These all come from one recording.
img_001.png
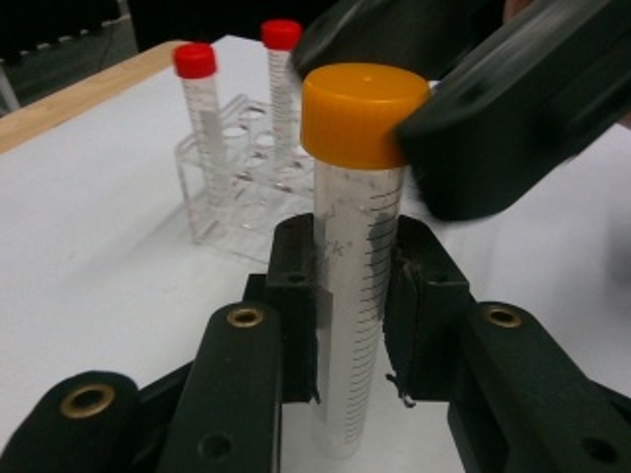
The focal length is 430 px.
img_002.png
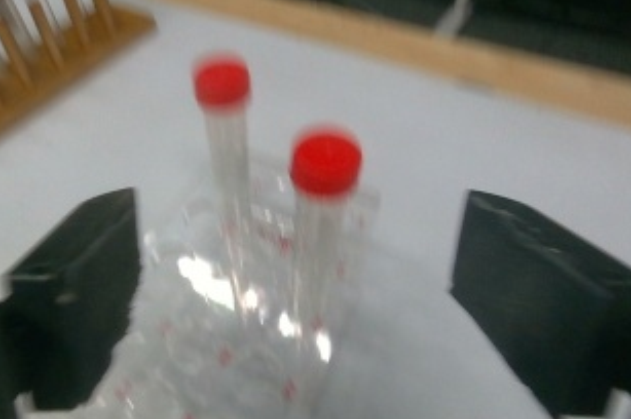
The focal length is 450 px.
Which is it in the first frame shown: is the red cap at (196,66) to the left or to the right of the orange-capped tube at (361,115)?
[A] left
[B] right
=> [A] left
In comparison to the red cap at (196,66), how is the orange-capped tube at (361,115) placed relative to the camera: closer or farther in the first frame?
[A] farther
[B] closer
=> [B] closer
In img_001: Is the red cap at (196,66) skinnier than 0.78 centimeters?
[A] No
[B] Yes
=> [A] No
